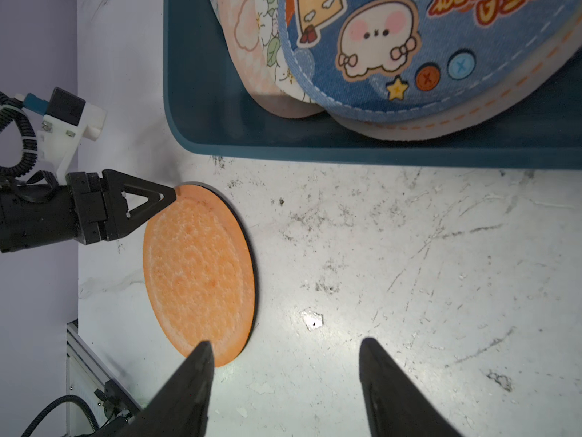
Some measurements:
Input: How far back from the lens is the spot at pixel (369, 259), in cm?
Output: 20.5 centimeters.
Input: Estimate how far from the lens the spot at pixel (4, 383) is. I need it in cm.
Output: 48.8 centimeters.
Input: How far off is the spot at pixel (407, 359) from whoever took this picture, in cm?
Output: 19.5 centimeters.
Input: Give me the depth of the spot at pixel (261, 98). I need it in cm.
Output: 23.9 centimeters.
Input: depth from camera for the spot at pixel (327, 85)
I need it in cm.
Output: 17.6 centimeters.
